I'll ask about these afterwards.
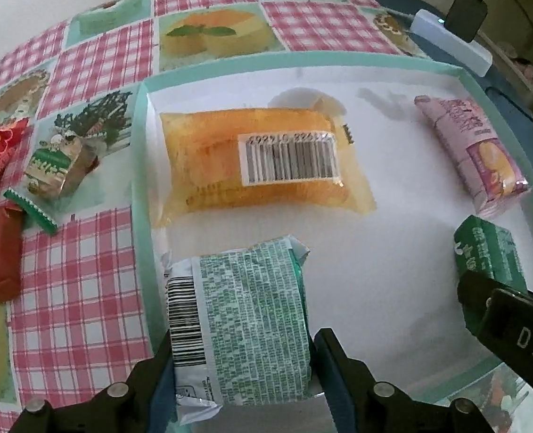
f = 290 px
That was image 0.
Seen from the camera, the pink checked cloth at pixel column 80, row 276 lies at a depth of 14.7 centimetres.
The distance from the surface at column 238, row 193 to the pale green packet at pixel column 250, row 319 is 6.0 centimetres.
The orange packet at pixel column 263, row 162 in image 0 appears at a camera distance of 13.2 centimetres.
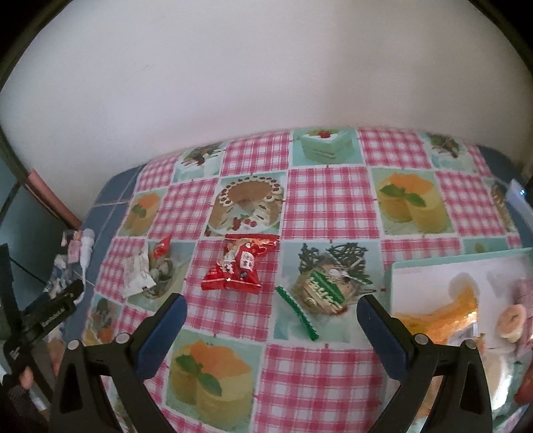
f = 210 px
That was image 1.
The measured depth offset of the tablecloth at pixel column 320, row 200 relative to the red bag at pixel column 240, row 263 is 6.8 centimetres.
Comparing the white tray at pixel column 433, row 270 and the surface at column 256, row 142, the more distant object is the surface at column 256, row 142.
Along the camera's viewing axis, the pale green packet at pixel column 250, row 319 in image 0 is 9.6 centimetres out.
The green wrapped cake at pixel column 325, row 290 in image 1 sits 19.1 centimetres from the camera.
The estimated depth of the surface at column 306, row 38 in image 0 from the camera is 25.0 centimetres.
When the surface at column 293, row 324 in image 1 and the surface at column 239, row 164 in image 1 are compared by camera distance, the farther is the surface at column 239, row 164 in image 1.
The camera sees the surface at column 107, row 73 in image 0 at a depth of 22.6 centimetres.
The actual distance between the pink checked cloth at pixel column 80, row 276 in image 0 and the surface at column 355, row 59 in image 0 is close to 25.4 centimetres.
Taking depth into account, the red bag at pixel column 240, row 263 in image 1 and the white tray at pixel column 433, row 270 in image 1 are 21.5 centimetres apart.
